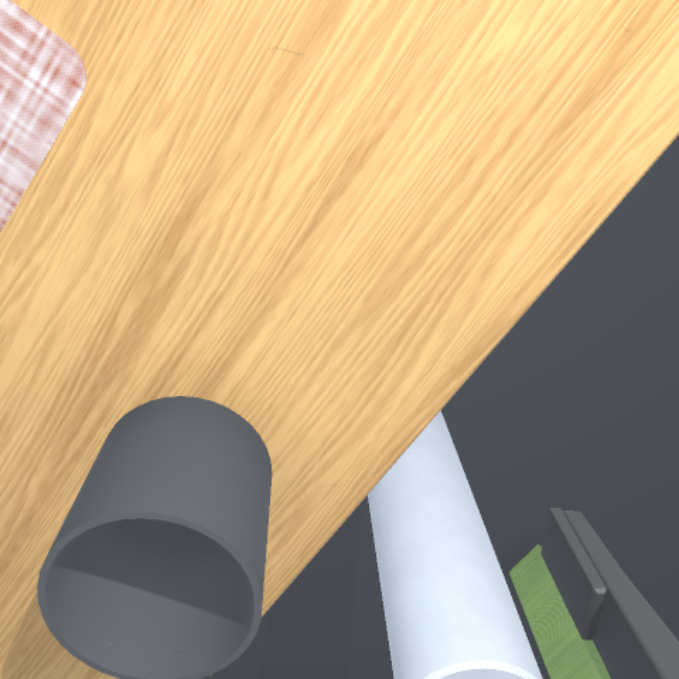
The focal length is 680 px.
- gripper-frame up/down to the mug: Down by 0.18 m
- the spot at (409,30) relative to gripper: Right by 0.06 m / up by 0.08 m / forward by 0.21 m
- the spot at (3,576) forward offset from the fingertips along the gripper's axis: 0.21 m
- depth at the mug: 0.35 m
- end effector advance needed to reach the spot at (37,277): 0.21 m
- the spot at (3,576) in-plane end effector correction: Left by 0.16 m / down by 0.21 m
